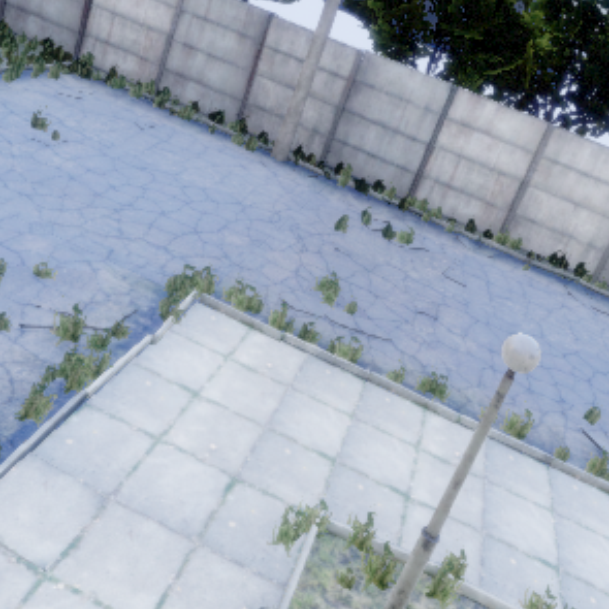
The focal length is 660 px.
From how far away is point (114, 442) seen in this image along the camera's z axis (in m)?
8.15

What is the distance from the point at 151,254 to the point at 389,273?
17.2ft

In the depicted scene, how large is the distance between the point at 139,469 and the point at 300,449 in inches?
81.3

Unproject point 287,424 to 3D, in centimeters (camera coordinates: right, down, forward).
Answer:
(-18, 148, 936)

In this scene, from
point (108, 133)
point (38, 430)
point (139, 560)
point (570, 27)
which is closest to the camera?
point (139, 560)

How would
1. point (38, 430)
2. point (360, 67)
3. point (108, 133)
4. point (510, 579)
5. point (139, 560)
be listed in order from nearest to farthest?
point (139, 560) → point (38, 430) → point (510, 579) → point (108, 133) → point (360, 67)

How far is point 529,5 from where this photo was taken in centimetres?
2354

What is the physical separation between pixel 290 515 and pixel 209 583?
1.28 metres

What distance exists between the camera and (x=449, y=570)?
757 cm

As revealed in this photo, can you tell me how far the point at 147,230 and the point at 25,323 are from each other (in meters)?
3.78

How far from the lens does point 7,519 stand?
691 centimetres

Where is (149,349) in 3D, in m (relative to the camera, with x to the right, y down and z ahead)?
(-2.11, 0.52, 9.73)

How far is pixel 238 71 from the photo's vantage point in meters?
19.3

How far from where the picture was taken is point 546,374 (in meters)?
13.0

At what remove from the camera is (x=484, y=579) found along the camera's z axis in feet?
27.0

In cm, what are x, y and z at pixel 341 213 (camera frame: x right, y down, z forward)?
(98, -241, 1678)

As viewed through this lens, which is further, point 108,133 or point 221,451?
point 108,133

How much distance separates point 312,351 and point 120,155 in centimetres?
748

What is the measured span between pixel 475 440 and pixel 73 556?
384 centimetres

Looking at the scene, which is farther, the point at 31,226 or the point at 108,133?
the point at 108,133

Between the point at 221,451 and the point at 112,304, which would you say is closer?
the point at 221,451

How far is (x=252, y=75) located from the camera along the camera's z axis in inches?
756

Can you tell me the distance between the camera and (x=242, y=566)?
24.2ft
